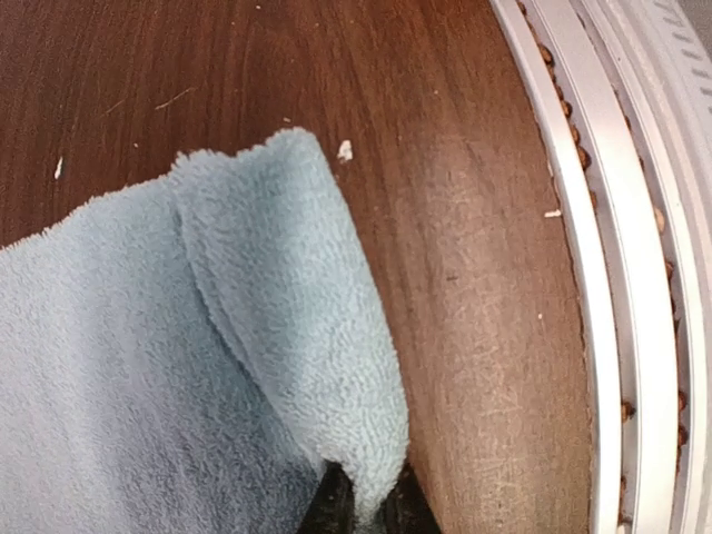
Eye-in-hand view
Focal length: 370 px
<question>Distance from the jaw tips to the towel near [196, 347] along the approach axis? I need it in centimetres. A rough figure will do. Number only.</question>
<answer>1</answer>
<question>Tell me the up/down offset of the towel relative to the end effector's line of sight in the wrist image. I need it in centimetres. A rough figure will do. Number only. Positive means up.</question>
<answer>3</answer>
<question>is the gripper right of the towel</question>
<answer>yes</answer>
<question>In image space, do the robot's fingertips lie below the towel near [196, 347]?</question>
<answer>yes</answer>
